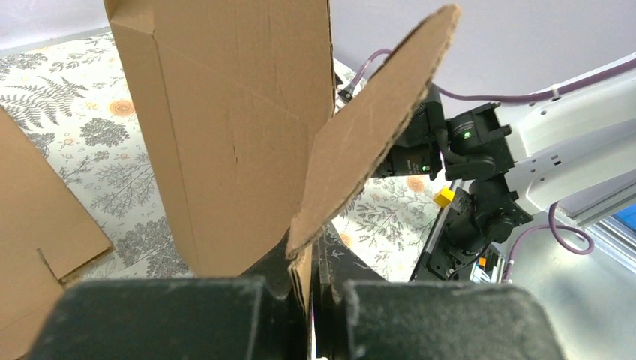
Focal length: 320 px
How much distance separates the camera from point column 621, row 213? approximately 79.7cm
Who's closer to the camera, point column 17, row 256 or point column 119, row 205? point column 17, row 256
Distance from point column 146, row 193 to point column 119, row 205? approximately 3.5cm
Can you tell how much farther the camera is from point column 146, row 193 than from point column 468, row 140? approximately 5.7cm
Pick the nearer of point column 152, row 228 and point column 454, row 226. point column 152, row 228
